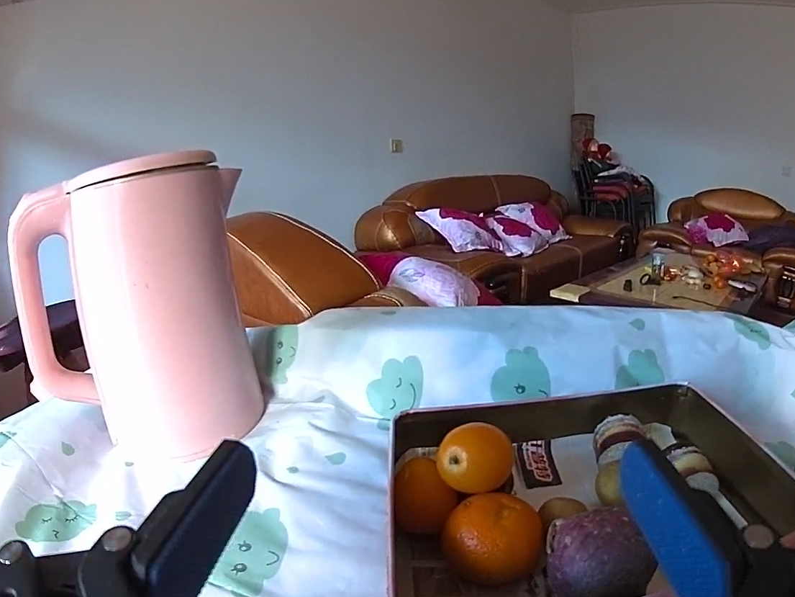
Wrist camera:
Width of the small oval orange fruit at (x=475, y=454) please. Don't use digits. Four centimetres.
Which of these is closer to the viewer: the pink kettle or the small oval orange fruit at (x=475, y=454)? The small oval orange fruit.
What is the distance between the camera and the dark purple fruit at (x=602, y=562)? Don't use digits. Fifteen centimetres.
